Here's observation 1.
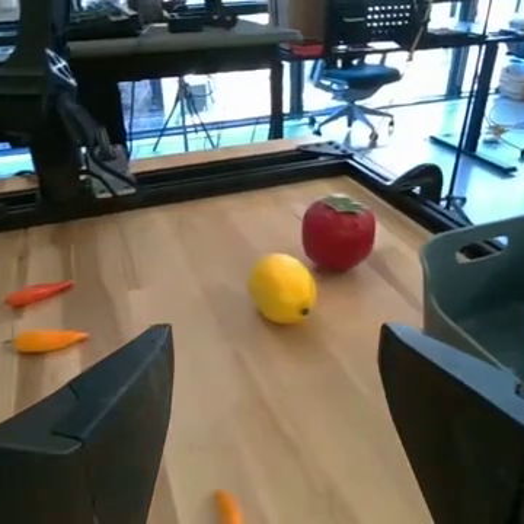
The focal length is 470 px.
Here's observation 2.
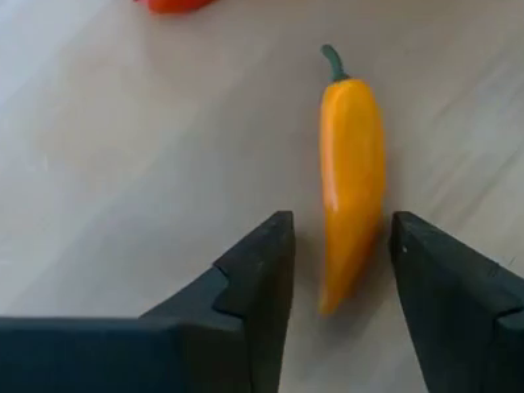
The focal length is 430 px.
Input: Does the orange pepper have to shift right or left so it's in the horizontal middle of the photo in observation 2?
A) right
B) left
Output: B)
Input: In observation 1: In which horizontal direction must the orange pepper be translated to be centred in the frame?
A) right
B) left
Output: A)
